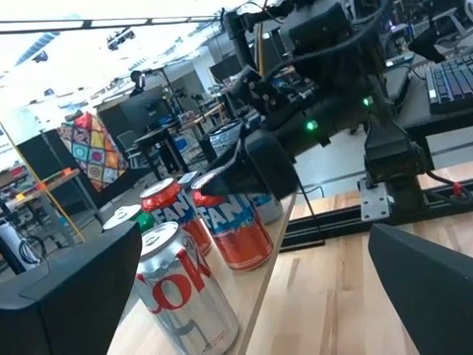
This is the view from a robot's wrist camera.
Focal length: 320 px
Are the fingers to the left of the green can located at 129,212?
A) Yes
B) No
B
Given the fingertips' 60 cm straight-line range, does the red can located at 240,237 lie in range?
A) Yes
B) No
A
